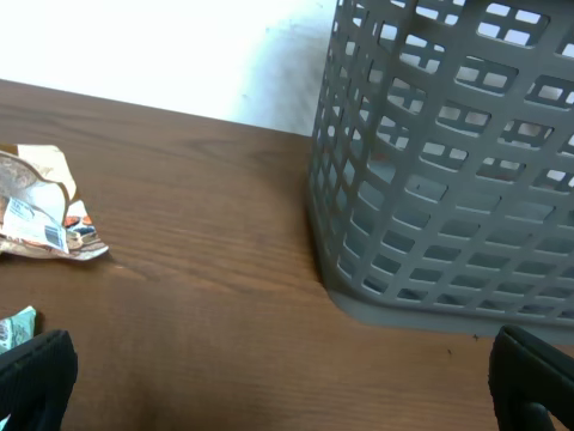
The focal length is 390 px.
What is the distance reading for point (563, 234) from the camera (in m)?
0.27

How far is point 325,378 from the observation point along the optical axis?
281 millimetres

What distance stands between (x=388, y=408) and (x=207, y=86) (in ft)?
1.59

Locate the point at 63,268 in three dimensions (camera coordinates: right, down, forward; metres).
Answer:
(-0.178, 0.042, 0.296)

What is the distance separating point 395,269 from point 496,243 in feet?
0.23

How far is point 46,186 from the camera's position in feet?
1.13

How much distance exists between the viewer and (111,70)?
0.55 metres

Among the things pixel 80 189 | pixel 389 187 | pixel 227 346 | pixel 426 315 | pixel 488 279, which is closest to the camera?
pixel 389 187

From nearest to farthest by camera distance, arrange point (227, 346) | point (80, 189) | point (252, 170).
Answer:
point (227, 346), point (80, 189), point (252, 170)

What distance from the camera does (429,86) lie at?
205 mm

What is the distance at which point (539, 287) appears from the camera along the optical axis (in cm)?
30.8

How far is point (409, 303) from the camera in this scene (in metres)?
0.31

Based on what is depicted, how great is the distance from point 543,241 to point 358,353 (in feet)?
0.51

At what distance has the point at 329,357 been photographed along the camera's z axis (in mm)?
297

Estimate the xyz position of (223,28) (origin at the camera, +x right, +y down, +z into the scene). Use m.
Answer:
(-0.089, -0.260, 0.532)

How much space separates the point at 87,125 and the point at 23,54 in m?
0.17

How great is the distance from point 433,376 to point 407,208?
14.5cm

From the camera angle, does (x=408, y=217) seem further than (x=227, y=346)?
No

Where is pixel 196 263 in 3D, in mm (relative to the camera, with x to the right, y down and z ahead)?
(-80, 43, 340)

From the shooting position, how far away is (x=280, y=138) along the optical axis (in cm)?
60.2

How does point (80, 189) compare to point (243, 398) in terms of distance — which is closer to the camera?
point (243, 398)

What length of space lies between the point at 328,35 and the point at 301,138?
0.15 m

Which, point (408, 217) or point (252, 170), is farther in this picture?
point (252, 170)
